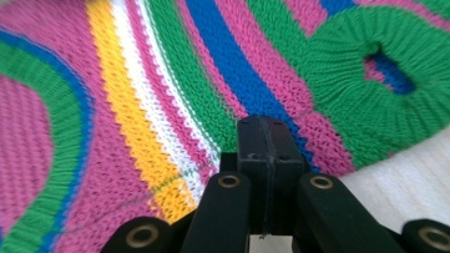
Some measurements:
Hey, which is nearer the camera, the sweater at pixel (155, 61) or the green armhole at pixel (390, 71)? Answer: the green armhole
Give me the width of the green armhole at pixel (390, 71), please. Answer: 2.5 inches
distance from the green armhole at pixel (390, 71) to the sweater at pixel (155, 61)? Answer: 4.4 inches
